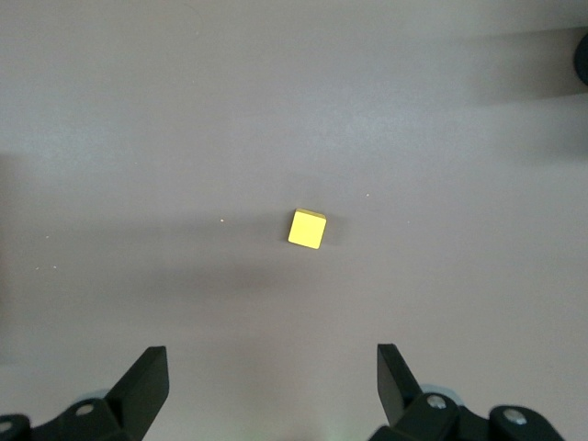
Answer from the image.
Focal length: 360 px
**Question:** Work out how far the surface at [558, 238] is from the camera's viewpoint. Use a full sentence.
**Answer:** The surface at [558, 238] has a depth from the camera of 59.4 centimeters.

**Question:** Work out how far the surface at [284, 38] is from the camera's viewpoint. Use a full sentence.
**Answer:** The surface at [284, 38] has a depth from the camera of 55.6 centimeters.

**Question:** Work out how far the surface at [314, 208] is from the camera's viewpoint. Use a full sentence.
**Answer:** The surface at [314, 208] has a depth from the camera of 60.0 centimeters.

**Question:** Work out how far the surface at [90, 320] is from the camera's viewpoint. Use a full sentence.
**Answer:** The surface at [90, 320] has a depth from the camera of 64.5 centimeters.

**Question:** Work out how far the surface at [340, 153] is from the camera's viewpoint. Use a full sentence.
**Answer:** The surface at [340, 153] has a depth from the camera of 58.3 centimeters.

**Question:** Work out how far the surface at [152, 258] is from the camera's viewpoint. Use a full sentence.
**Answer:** The surface at [152, 258] has a depth from the camera of 62.2 centimeters.

